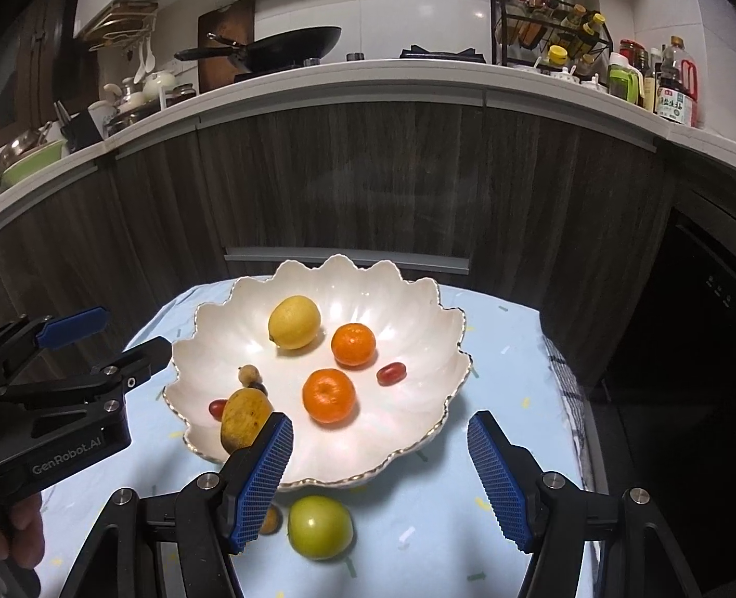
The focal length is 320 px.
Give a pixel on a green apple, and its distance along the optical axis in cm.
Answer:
[319, 527], 16.2 cm

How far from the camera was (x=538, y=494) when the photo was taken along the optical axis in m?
0.063

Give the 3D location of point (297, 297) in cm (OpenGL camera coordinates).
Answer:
(-7.5, 0.2, -33.9)

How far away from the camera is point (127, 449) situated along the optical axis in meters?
0.238

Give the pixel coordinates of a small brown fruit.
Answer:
[271,521]

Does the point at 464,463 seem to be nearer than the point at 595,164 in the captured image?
Yes

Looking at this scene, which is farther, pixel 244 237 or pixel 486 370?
pixel 244 237

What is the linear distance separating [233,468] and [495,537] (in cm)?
20.4

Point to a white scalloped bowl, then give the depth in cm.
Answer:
[406,425], 25.3 cm

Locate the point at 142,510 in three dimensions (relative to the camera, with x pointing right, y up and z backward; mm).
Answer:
(-64, -55, -57)

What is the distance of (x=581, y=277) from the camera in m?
0.571

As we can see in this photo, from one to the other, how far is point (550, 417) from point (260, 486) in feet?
0.880

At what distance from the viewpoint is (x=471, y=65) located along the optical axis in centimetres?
39.6

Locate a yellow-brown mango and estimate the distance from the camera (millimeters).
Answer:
(244, 420), 227 millimeters

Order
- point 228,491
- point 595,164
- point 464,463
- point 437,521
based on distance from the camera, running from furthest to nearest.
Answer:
point 595,164, point 464,463, point 437,521, point 228,491

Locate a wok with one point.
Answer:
(282,44)

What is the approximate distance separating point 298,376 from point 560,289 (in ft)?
1.862

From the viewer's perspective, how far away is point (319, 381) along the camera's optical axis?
0.860 feet

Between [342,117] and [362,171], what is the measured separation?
113 mm

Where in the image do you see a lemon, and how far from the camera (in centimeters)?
[294, 322], 32.3 centimeters

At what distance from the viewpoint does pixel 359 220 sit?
63.2 centimetres

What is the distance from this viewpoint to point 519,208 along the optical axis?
1.758 ft

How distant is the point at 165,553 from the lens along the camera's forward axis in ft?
0.521
